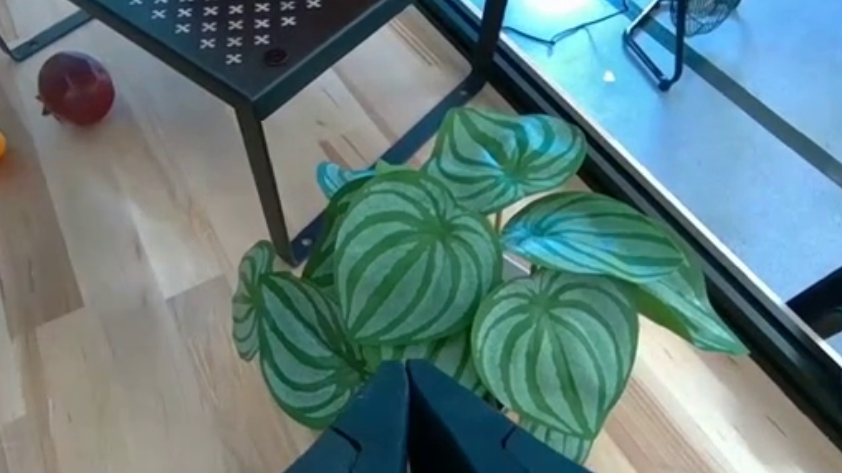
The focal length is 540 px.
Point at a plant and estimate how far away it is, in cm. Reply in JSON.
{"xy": [401, 296], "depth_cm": 18.0}
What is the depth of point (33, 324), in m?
0.314
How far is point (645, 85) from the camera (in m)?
1.617
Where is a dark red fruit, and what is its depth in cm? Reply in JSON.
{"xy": [76, 88], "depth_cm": 36.5}
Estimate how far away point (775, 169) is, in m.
1.448
